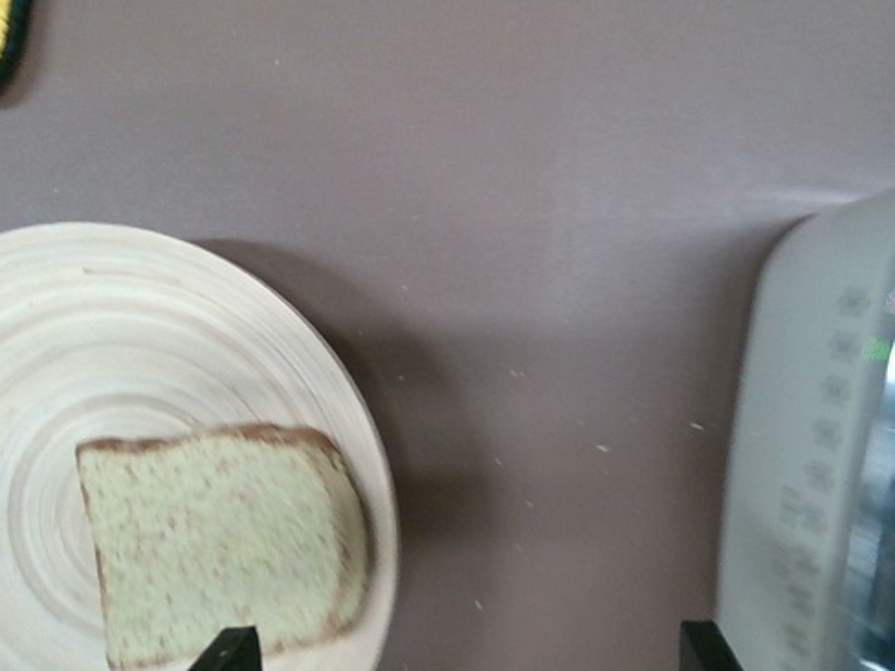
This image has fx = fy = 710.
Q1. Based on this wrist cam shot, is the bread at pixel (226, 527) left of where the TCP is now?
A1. yep

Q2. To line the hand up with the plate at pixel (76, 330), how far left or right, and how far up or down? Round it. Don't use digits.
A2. eight inches left, then two inches up

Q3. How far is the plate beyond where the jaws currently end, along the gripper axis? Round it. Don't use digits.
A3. eight inches

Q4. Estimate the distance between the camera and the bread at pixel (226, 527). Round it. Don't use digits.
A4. thirteen inches

